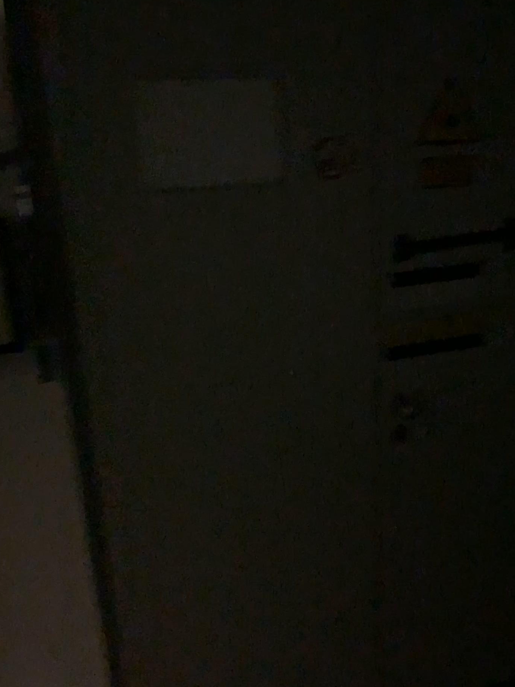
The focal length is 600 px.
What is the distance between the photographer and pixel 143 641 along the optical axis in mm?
1488

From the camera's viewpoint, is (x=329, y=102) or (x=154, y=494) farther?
(x=154, y=494)

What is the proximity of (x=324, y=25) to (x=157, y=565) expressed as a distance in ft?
4.16

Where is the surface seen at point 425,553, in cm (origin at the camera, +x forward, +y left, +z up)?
(168, -47, -59)

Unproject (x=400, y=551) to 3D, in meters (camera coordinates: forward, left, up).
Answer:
(1.65, -0.39, -0.57)

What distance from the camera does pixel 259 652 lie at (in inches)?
62.9

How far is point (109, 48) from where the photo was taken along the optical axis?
114 cm

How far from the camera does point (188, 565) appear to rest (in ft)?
4.82

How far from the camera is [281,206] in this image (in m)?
1.31

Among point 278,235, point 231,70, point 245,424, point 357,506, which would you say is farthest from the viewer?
point 357,506

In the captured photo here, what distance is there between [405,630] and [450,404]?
681 mm

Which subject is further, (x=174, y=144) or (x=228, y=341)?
(x=228, y=341)

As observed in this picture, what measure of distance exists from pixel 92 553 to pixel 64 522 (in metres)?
0.11

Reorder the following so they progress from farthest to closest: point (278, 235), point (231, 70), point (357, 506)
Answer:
point (357, 506)
point (278, 235)
point (231, 70)

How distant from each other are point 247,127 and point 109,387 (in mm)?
626

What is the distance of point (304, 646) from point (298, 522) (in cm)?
38

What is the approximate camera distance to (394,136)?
1.35 m

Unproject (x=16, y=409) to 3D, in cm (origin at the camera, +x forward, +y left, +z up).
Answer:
(127, 51, -14)

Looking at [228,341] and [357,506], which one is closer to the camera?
[228,341]

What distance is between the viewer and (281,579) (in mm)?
1559

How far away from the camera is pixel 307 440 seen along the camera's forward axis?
1.48 meters

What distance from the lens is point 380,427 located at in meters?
1.53

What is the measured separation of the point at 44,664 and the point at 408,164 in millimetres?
1452
